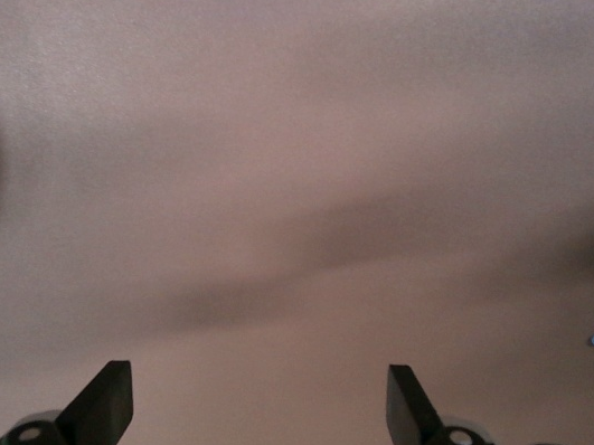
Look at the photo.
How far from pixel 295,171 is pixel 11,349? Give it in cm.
20.7 cm.
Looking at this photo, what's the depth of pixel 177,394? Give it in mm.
277 mm.
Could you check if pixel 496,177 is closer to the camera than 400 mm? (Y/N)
Y.
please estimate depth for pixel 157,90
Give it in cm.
21.0 cm.
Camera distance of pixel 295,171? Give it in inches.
8.9 in.
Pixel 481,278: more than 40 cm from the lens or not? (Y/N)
N.
